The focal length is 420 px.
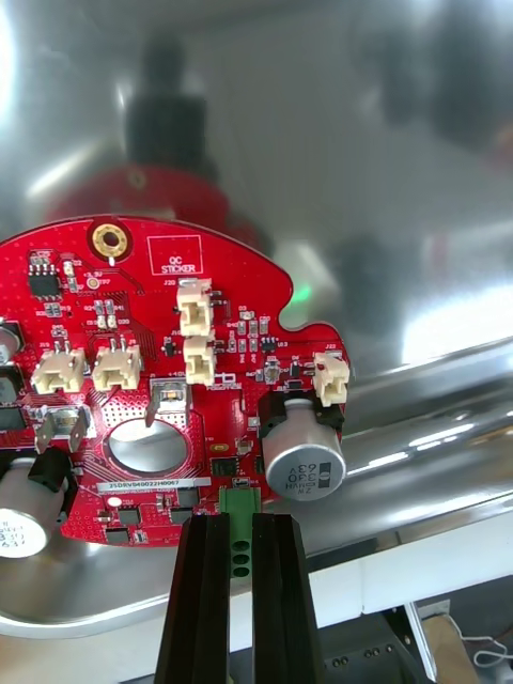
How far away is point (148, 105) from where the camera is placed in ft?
0.34

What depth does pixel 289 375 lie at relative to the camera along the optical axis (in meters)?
0.11

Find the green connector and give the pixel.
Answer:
(242,502)

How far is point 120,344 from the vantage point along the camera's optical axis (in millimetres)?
104

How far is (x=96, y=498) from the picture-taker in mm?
127

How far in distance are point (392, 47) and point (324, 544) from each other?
0.15 meters

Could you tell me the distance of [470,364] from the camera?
158 mm

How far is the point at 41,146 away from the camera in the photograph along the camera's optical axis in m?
0.10

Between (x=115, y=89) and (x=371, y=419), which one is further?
(x=371, y=419)

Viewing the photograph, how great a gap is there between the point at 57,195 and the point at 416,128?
0.10 metres

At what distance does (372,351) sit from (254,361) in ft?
0.18

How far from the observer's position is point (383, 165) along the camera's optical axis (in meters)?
0.12

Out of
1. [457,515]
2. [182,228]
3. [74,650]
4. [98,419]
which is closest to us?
[182,228]

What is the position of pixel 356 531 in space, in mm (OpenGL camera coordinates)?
(40, -72, -151)

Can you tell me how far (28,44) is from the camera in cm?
9.3

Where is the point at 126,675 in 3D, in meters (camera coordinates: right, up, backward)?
(-0.064, -0.184, -0.221)

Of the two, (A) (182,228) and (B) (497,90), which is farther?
(B) (497,90)
